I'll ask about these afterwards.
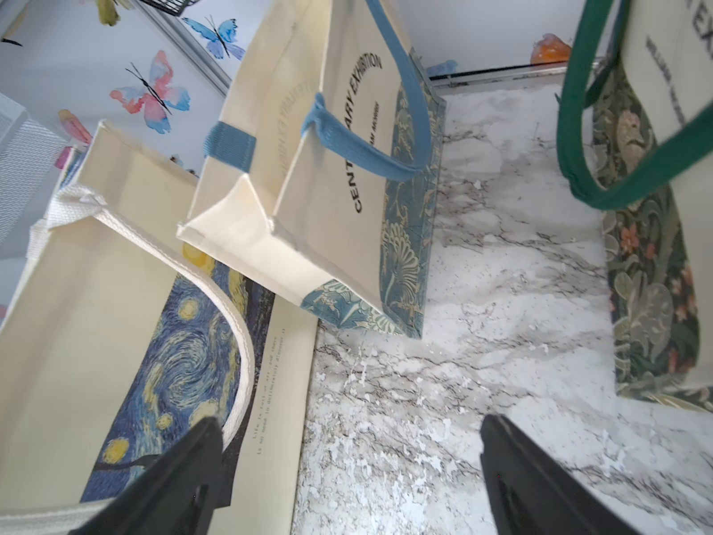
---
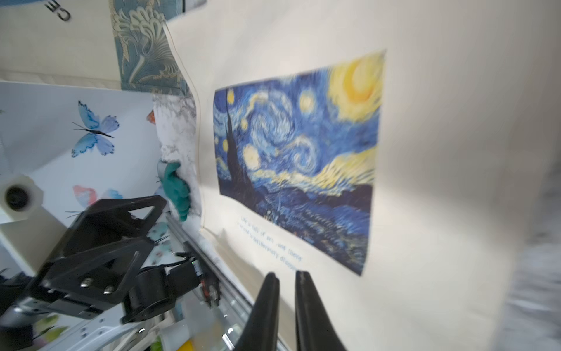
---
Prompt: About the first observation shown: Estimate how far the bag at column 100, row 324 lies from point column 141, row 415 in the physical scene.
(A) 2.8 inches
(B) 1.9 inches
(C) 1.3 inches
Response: (A)

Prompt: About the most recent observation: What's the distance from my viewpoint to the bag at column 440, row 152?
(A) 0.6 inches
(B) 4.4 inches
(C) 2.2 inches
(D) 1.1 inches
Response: (B)

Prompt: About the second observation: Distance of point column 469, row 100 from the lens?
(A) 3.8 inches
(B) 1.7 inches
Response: (A)

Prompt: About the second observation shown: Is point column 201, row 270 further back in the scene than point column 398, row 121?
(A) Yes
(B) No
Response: (A)

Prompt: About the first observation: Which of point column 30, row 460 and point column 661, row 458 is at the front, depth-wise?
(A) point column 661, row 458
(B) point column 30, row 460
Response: (B)

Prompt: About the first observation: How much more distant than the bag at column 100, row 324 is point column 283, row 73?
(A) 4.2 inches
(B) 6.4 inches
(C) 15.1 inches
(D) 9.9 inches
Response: (A)

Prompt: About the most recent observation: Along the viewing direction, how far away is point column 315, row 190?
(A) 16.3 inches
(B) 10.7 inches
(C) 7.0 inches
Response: (C)

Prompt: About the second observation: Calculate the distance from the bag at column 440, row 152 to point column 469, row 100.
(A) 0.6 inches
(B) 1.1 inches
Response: (B)

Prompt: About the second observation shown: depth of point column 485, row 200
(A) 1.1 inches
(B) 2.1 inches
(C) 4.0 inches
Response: (C)

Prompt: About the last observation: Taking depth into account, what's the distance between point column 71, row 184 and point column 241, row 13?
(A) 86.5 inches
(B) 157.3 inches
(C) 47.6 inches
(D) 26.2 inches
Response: (D)

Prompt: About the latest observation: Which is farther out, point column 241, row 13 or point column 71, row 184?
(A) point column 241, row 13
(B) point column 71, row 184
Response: (B)

